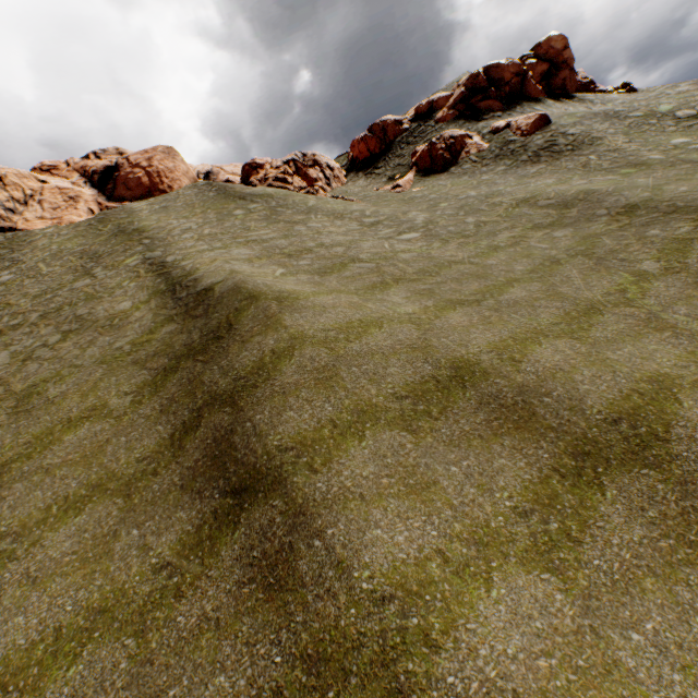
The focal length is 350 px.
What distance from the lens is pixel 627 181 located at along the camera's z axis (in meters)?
20.2

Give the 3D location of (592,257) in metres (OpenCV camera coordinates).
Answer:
(10.12, -3.78, 14.49)

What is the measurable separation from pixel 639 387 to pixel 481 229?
14.4 metres

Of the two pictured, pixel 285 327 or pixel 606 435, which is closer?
pixel 606 435

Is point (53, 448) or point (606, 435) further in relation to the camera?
point (53, 448)

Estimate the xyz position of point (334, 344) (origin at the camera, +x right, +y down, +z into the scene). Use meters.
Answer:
(-0.43, -0.14, 10.20)

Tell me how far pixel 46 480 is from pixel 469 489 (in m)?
10.4

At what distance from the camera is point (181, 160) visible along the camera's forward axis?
38031 millimetres

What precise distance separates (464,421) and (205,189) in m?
34.3

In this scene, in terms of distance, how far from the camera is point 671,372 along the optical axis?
330 inches

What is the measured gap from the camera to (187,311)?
46.3ft

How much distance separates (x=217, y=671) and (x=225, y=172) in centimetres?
7939

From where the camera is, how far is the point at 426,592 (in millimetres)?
5273

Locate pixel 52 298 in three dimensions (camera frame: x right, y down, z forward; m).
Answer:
(-15.59, -2.67, 18.38)

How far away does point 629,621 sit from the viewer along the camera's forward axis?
4988 mm

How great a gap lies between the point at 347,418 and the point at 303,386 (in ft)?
4.90

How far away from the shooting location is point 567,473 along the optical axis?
273 inches

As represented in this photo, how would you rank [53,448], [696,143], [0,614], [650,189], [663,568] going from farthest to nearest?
1. [696,143]
2. [650,189]
3. [53,448]
4. [0,614]
5. [663,568]

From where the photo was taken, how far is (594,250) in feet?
48.9

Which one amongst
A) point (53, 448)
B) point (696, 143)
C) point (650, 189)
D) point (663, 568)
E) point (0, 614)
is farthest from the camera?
point (696, 143)

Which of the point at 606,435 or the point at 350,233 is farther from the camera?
the point at 350,233

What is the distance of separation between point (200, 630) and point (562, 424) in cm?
789

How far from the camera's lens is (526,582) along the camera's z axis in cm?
549
